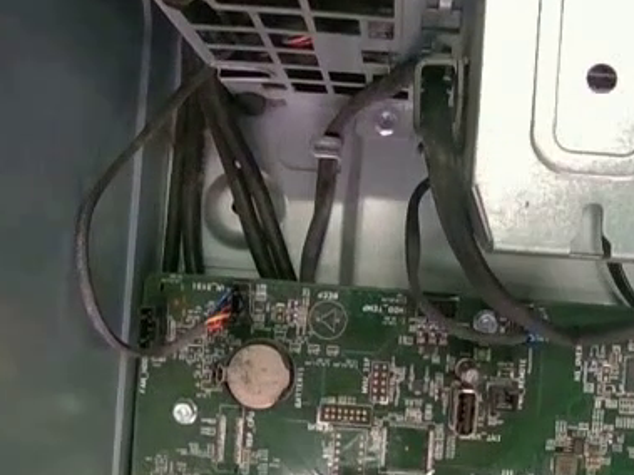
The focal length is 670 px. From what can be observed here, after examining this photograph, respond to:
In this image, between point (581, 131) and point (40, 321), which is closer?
point (581, 131)

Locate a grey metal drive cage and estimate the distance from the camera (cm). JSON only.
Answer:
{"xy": [596, 99], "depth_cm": 12.9}

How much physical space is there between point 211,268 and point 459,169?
0.118 metres

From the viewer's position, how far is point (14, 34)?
151 mm

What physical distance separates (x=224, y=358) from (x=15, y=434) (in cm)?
7.1

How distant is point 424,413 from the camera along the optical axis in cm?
20.7

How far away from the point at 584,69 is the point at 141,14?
0.139 metres

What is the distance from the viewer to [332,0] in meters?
0.152

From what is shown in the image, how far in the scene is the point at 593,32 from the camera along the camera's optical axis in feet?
0.426

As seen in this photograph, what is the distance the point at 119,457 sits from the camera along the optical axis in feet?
0.693

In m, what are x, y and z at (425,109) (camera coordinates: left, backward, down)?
(-0.025, -0.151, -0.029)

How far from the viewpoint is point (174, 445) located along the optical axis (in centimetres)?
21.6

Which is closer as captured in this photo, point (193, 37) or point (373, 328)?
point (193, 37)

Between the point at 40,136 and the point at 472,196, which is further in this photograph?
the point at 40,136

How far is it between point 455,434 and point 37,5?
0.162 meters

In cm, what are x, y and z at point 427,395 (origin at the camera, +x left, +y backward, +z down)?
(-3.5, -20.8, 5.1)

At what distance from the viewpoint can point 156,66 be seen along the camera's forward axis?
0.719 feet

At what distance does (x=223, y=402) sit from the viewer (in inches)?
8.46
